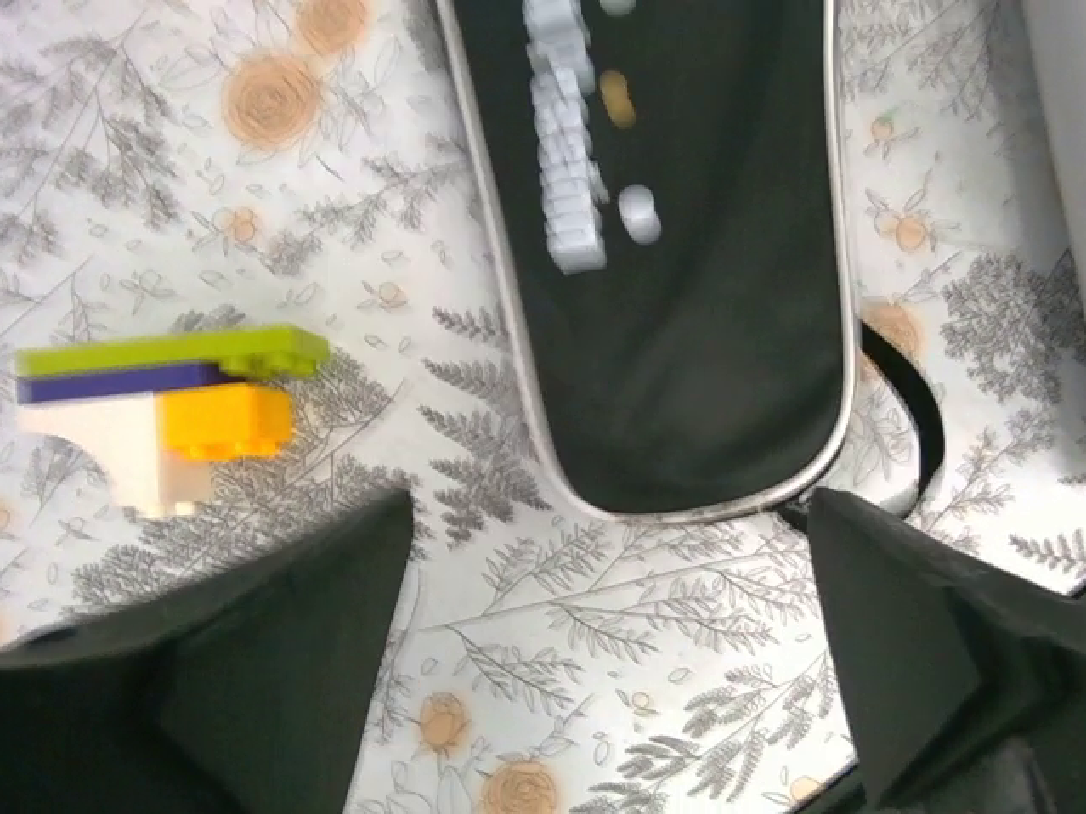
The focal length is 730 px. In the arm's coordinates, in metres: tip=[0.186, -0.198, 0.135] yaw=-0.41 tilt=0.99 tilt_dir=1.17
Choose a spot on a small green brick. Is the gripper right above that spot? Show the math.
Small green brick: pixel (264, 352)
Going straight down, the gripper lands at: (624, 505)
Error right in the picture: about -0.121 m
Error up in the picture: about 0.051 m
Picture right, in the arm's axes = (cos(yaw), sin(yaw)) = (cos(-0.41), sin(-0.41)) = (0.917, -0.399)
Picture up, in the arm's axes = (-sin(yaw), cos(yaw)) = (0.399, 0.917)
Move = error right * picture right + error up * picture up = -0.121 * (0.917, -0.399) + 0.051 * (0.399, 0.917) = (-0.091, 0.095) m
Goal = tip + move = (0.186, -0.198) + (-0.091, 0.095) = (0.095, -0.103) m
Distance to move = sqrt((-0.091)^2 + 0.095^2) = 0.132 m
Lined up (within 0.02 m)? 0.132 >= 0.02, so no
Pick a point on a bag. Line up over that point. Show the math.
Bag: pixel (650, 109)
Going straight down, the gripper lands at: (624, 505)
Error right in the picture: about 0.009 m
Error up in the picture: about 0.130 m
Picture right, in the arm's axes = (cos(yaw), sin(yaw)) = (cos(-0.41), sin(-0.41)) = (0.917, -0.399)
Picture up, in the arm's axes = (-sin(yaw), cos(yaw)) = (0.399, 0.917)
Move = error right * picture right + error up * picture up = 0.009 * (0.917, -0.399) + 0.130 * (0.399, 0.917) = (0.060, 0.116) m
Goal = tip + move = (0.186, -0.198) + (0.060, 0.116) = (0.246, -0.082) m
Distance to move = sqrt(0.060^2 + 0.116^2) = 0.131 m
Lined up to begin with (within 0.02 m)? 0.131 >= 0.02, so no
